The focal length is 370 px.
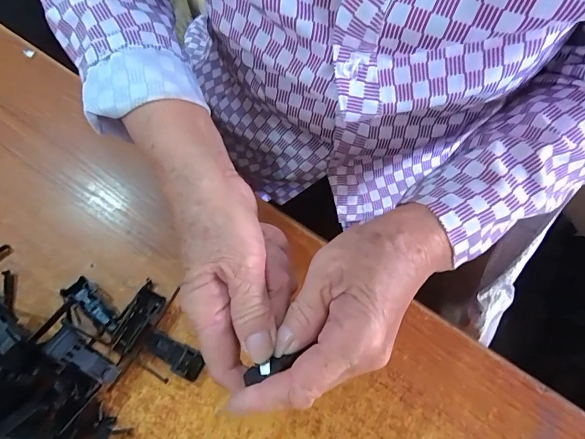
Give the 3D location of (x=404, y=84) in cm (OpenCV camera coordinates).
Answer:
(7.3, -8.7, 24.2)

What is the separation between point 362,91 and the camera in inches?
9.65

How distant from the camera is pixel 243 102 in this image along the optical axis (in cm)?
36.5

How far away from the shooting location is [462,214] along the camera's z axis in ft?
0.730

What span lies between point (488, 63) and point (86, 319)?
1.092 ft

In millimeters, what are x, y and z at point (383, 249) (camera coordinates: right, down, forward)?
(50, 16, 206)

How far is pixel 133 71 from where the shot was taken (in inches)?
9.32

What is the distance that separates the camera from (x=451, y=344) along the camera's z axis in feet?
0.948

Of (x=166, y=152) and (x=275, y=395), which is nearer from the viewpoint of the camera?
(x=275, y=395)

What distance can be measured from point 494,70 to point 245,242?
18.1 cm

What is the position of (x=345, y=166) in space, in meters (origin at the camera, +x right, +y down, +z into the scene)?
(0.051, -0.051, 0.358)

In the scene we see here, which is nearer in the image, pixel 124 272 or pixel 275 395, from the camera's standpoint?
pixel 275 395

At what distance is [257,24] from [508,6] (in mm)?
151

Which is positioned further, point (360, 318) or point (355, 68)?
point (355, 68)

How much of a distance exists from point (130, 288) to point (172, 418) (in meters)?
0.103

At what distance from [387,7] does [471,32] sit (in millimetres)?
45

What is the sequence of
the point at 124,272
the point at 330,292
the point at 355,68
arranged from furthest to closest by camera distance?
the point at 124,272, the point at 355,68, the point at 330,292

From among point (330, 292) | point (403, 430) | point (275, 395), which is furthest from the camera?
point (403, 430)

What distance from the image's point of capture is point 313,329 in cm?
20.8

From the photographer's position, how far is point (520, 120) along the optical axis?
0.842 ft

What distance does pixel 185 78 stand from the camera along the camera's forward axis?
10.04 inches

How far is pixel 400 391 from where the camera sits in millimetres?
278

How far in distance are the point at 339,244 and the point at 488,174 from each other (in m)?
0.107
